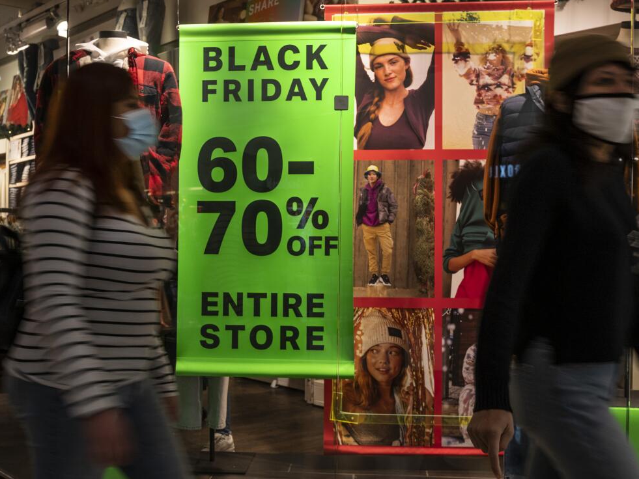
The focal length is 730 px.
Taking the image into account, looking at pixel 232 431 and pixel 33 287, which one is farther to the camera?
pixel 232 431

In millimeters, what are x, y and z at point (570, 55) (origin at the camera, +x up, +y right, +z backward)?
(330, 449, -1302)

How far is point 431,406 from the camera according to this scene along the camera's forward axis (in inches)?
121

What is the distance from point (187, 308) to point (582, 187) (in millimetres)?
1909

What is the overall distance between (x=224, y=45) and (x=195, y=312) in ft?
3.40

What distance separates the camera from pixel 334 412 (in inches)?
120

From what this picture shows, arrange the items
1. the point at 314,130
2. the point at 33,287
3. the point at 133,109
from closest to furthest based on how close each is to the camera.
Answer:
1. the point at 33,287
2. the point at 133,109
3. the point at 314,130

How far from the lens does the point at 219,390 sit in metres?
2.92

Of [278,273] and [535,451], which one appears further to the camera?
[278,273]

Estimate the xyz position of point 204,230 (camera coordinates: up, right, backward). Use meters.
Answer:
(0.03, -0.44, -2.83)

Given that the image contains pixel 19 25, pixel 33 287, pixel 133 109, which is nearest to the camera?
pixel 33 287

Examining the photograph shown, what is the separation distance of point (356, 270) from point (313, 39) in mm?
962

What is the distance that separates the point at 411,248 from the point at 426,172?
1.07ft

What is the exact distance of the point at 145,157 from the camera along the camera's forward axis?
282cm

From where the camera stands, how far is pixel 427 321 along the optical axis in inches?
120

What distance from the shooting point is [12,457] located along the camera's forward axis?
123 inches

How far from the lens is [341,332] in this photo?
2.75m

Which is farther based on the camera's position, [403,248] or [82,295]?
[403,248]

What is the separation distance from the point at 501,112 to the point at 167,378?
6.25ft

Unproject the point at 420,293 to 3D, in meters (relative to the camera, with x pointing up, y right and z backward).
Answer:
(-0.23, 0.42, -3.06)

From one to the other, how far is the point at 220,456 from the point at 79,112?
6.70ft

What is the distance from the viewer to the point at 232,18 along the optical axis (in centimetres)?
290

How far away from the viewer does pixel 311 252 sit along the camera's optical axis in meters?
2.78
